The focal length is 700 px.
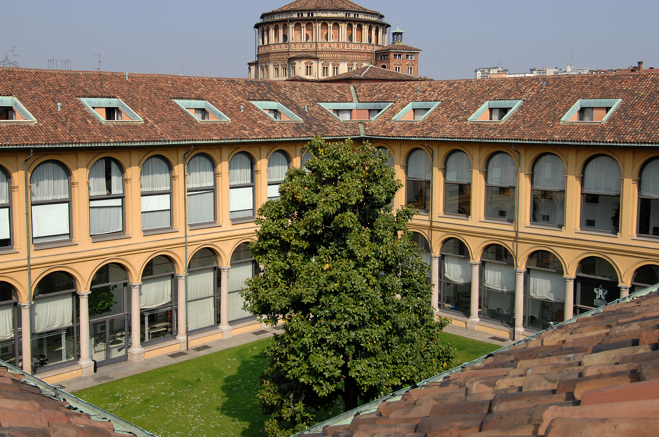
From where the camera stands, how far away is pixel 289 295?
17.1m

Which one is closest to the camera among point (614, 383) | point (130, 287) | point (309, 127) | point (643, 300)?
point (614, 383)

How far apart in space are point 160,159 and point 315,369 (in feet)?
47.5

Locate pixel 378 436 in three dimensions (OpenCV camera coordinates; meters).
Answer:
(0.38, 1.69, 5.51)

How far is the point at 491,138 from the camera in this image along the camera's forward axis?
98.3 ft

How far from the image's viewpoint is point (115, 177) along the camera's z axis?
26.9m

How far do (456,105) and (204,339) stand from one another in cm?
1621

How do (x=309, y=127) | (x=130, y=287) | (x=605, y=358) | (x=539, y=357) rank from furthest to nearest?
(x=309, y=127), (x=130, y=287), (x=539, y=357), (x=605, y=358)

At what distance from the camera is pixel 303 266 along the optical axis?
17264 mm

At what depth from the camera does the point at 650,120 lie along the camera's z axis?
26.7 m

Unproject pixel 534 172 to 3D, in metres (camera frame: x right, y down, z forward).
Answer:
(8.69, -1.97, 29.91)

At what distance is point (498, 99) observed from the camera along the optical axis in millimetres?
32546

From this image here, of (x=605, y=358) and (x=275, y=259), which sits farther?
(x=275, y=259)

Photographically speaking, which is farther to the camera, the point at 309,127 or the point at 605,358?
the point at 309,127

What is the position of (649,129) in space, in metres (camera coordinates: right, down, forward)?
(11.83, -3.33, 26.28)

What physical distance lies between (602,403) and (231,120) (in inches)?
1074

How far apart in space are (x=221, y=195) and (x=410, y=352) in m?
15.0

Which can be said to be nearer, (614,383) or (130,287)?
(614,383)

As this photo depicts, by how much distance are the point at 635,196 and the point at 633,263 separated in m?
2.67

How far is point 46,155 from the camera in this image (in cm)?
2451

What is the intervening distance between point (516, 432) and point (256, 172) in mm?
27152

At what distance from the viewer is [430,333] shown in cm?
1868

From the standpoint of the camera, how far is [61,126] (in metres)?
24.9
